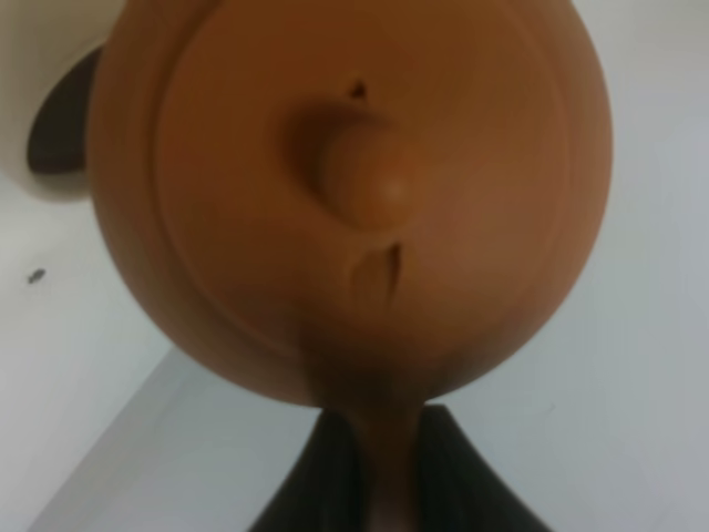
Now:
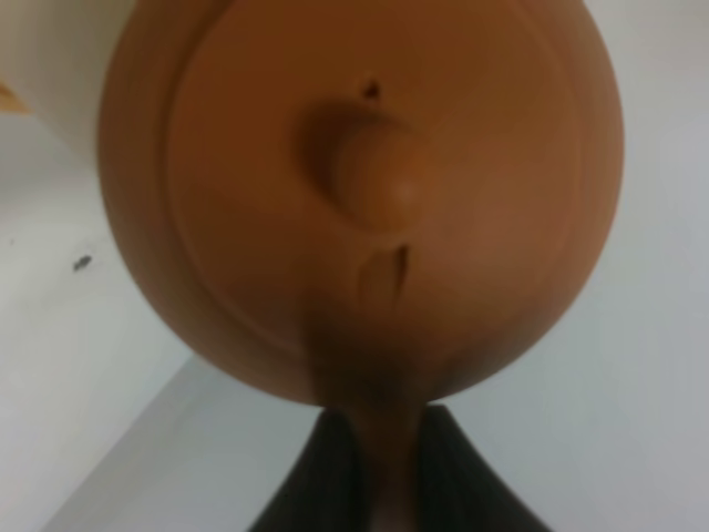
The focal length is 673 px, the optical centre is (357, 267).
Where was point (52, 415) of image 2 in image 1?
[18, 425]
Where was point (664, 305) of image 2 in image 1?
[612, 294]
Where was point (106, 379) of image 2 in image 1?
[72, 389]
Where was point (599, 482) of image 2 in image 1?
[559, 468]
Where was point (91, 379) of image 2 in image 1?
[55, 389]
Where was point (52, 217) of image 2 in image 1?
[1, 234]
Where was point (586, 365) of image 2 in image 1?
[542, 355]
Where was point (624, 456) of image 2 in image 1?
[581, 441]
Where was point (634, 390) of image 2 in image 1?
[588, 377]
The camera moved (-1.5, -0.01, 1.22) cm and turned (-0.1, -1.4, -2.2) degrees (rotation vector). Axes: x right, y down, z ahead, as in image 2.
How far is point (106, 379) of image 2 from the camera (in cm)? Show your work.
Match in image 1: (72, 389)
Lens distortion: small
Corrected for the turn = (72, 389) rotated by (0.1, 1.4, 2.2) degrees = (87, 376)
Shift in x = 87 − 106 = -19 px
Pixels from centre = 87 − 357 = -270 px
Depth = (focal length × move right − pixels from centre × move ahead) / shift = (673 × (-1.5) − (-270) × 1.22) / (-19) = (-1009.5 − (-329.4)) / (-19) = -680.1 / (-19) = 35.8 cm
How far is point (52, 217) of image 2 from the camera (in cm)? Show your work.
Match in image 1: (1, 234)
Lens distortion: small
Corrected for the turn = (1, 234) rotated by (0.1, 1.4, 2.2) degrees = (23, 220)
Shift in x = 23 − 52 = -29 px
Pixels from centre = 23 − 357 = -334 px
Depth = (focal length × move right − pixels from centre × move ahead) / shift = (673 × (-1.5) − (-334) × 1.22) / (-29) = (-1009.5 − (-407.48)) / (-29) = -602.02 / (-29) = 20.8 cm
